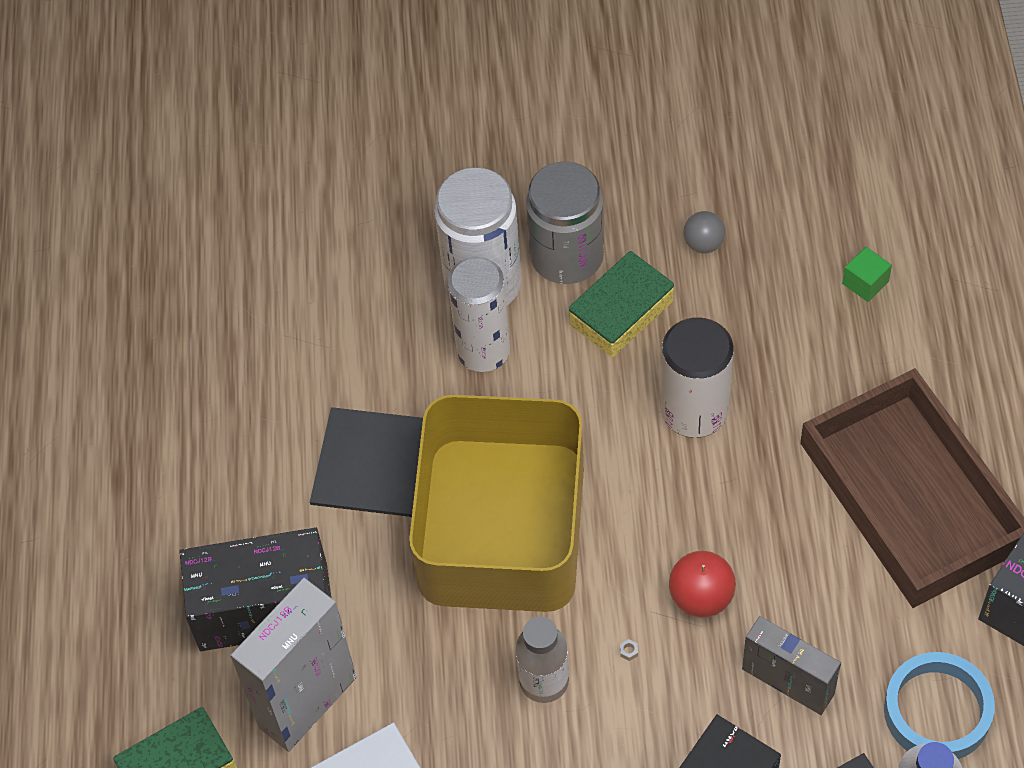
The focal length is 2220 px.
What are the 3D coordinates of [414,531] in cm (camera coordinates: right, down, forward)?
(-8.9, 13.4, 201.9)

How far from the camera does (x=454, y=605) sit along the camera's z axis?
206.3cm

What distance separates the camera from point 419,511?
80.73 inches

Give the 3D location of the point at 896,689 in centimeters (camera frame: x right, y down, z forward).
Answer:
(34.3, 27.3, 197.9)

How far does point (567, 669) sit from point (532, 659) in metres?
0.06

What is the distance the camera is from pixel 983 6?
239.4 cm

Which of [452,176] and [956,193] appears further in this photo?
[956,193]

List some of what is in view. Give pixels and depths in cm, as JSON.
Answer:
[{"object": "block", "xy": [866, 274], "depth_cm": 219.0}, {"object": "can", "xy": [696, 377], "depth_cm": 204.1}]

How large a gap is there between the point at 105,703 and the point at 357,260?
525 mm

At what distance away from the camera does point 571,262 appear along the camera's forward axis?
219.9cm

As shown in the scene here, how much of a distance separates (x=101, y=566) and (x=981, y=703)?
0.83m

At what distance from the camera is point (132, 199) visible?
2.32 metres

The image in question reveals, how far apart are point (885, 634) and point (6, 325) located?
92.7 centimetres

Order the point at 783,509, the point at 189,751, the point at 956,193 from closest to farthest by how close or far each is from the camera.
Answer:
the point at 189,751
the point at 783,509
the point at 956,193

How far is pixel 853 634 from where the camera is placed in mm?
2034

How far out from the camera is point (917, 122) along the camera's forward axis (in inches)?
91.37

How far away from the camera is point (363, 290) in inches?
88.47

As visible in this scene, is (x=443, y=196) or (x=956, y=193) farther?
(x=956, y=193)
